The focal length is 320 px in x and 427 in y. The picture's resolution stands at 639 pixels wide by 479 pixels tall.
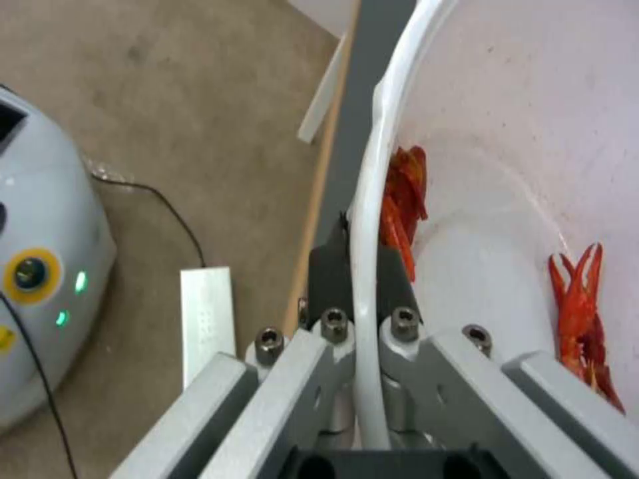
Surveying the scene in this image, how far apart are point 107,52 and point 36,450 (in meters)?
0.904

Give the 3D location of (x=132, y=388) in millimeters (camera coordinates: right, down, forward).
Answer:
(-477, 287, 813)

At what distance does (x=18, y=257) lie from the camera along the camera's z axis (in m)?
0.605

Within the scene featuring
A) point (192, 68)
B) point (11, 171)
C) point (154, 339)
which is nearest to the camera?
point (11, 171)

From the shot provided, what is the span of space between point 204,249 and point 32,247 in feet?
1.355

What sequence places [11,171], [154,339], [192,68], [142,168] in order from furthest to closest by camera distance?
1. [192,68]
2. [142,168]
3. [154,339]
4. [11,171]

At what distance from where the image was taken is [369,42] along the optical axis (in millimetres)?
370

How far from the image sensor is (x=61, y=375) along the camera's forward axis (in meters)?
0.731

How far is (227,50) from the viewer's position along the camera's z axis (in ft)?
4.034

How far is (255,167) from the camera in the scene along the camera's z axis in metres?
1.113

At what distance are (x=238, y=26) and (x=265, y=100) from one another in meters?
0.279

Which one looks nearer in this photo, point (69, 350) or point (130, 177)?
point (69, 350)

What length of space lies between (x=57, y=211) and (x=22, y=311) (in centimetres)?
15.9

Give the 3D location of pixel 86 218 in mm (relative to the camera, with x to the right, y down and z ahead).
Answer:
(-520, -33, 709)

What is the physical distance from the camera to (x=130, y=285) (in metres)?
0.886

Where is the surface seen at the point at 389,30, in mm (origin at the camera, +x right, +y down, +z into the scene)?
(83, -189, 388)

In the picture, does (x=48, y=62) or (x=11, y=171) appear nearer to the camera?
(x=11, y=171)

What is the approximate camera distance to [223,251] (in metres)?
0.993

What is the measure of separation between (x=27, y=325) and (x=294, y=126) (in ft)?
2.892

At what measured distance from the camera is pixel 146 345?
853mm

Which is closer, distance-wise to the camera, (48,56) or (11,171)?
(11,171)

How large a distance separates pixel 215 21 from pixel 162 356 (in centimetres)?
96.1

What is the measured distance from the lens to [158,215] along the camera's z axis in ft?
3.175
